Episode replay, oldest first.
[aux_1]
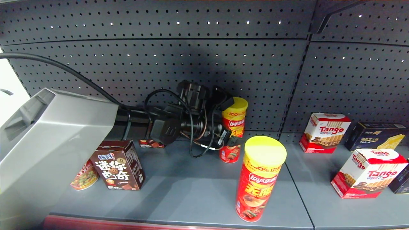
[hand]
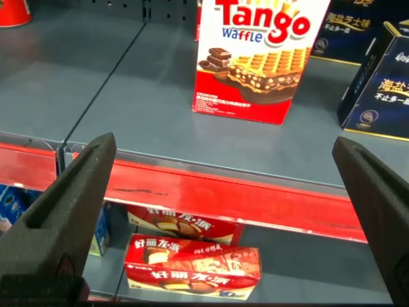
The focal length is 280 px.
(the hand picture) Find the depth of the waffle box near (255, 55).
25.6 centimeters

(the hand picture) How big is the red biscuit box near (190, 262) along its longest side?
24.5 centimeters

